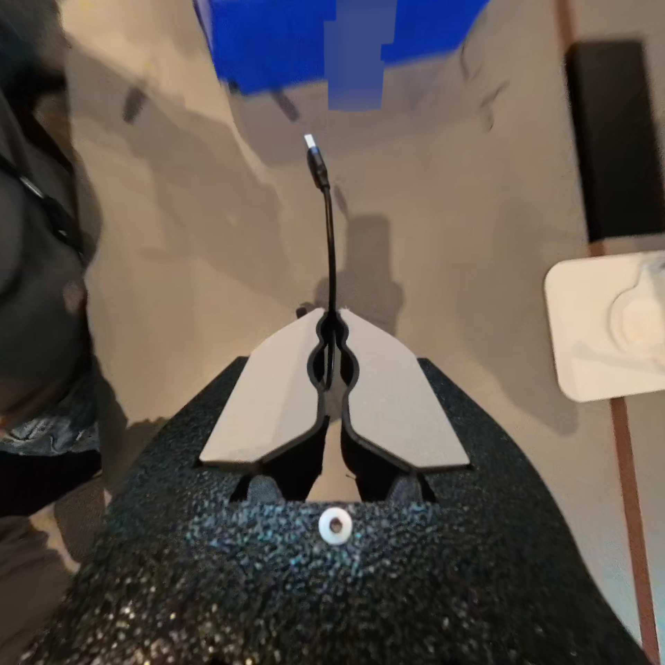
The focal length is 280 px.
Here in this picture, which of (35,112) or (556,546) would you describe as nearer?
(556,546)

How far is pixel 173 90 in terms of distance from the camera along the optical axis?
308 mm

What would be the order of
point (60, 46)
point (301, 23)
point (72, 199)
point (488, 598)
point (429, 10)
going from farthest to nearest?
point (60, 46) > point (72, 199) > point (429, 10) > point (301, 23) > point (488, 598)

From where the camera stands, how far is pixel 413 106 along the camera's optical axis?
33.1 cm

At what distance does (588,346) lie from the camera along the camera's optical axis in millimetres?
334

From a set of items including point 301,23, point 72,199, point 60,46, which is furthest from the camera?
point 60,46

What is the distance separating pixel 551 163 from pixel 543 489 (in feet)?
1.42

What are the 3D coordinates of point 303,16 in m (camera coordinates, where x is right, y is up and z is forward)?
(-0.025, 0.277, 0.244)

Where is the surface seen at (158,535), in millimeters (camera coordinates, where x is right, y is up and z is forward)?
(-32, -37, 51)

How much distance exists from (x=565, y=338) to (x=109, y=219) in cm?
53.2

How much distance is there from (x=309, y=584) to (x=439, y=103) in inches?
17.58

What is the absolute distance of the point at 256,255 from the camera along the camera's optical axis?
0.31 meters

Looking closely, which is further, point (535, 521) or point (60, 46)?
point (60, 46)

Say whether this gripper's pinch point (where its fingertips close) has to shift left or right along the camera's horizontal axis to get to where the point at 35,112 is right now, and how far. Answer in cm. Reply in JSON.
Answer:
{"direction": "left", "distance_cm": 34.1}

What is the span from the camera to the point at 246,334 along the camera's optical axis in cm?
30.6

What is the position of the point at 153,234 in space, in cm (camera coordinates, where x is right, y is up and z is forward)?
(-19.3, 10.6, 30.1)

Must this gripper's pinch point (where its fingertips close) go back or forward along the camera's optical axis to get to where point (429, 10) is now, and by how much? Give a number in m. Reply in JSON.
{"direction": "forward", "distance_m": 0.129}

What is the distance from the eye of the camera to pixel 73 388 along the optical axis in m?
0.32

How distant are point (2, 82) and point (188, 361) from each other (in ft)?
1.21

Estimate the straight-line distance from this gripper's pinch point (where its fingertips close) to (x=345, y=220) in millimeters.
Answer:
212

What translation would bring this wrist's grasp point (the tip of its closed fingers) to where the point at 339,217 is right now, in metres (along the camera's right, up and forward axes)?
(0.008, 0.122, 0.175)

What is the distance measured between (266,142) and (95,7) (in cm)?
23.3

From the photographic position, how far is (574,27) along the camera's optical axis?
13.85 inches

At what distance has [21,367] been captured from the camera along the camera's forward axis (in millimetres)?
257

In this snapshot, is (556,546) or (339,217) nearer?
(556,546)

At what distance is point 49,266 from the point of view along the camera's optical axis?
0.26m

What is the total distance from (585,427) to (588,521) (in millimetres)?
110
